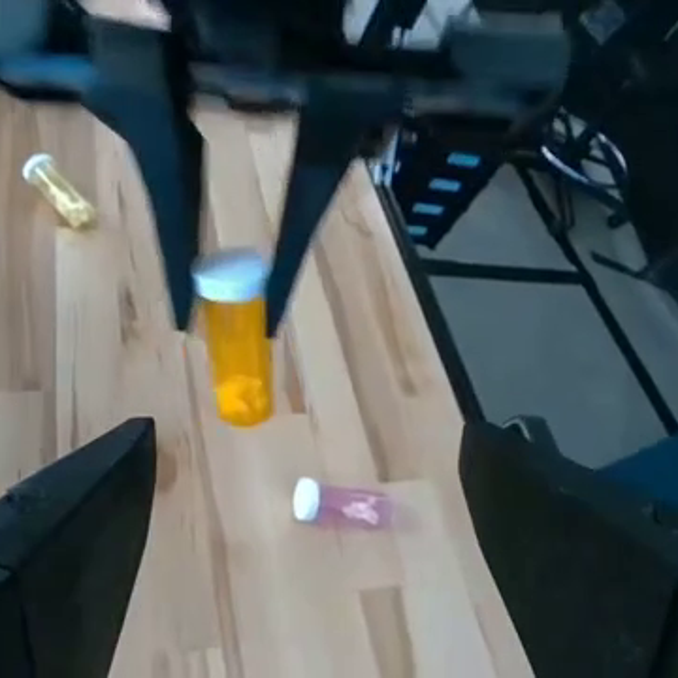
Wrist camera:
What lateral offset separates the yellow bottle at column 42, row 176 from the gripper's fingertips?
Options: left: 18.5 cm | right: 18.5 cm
left: 18.5 cm
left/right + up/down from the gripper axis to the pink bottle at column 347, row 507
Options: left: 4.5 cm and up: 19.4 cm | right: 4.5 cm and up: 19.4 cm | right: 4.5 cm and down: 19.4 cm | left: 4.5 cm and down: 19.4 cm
right: 4.5 cm and down: 19.4 cm
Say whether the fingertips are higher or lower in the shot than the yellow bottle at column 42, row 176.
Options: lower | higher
lower
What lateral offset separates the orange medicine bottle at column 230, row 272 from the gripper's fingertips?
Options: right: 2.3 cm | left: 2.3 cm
left: 2.3 cm
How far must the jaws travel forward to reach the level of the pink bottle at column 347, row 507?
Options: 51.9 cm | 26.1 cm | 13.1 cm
26.1 cm
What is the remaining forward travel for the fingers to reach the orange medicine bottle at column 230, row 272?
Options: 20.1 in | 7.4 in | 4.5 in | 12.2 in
4.5 in
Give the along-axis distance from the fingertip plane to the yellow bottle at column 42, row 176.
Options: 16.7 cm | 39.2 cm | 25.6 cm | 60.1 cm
39.2 cm
